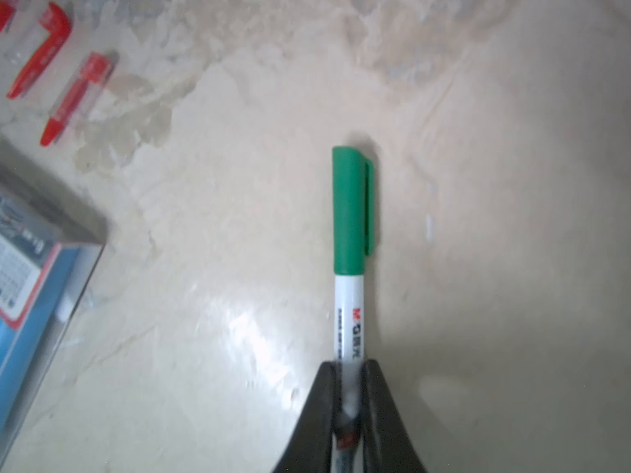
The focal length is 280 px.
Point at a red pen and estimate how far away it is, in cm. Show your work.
Pixel: (73, 105)
Edges: (48, 145), (105, 56)
Size in pixels = sqrt((105 - 48)^2 + (145 - 56)^2) = 106 px
Physical size: about 5.1 cm
Depth = focal length * physical size / size in pixels = 280 * 5.1 / 106 = 13.5 cm
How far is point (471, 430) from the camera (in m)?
0.091
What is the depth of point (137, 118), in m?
0.131
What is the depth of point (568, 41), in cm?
9.5
